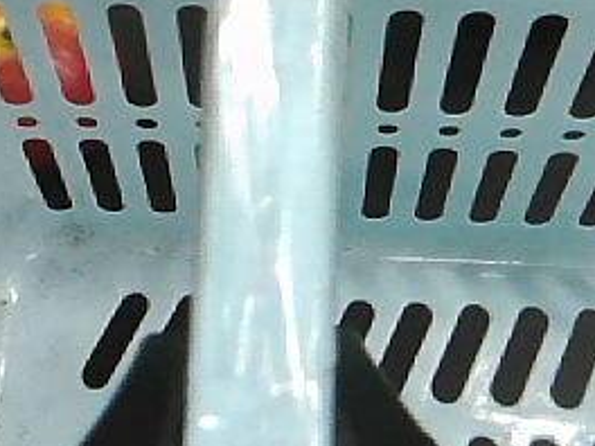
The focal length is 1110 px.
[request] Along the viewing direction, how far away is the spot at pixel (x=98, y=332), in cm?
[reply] 34.6 cm
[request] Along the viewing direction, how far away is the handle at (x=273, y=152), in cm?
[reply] 10.3 cm
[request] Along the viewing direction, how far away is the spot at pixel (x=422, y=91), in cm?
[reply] 27.9 cm
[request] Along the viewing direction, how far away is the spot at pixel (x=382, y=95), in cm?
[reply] 29.2 cm
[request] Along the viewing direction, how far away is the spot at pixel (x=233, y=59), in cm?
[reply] 10.7 cm
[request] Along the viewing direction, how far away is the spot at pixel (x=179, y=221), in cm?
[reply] 34.7 cm
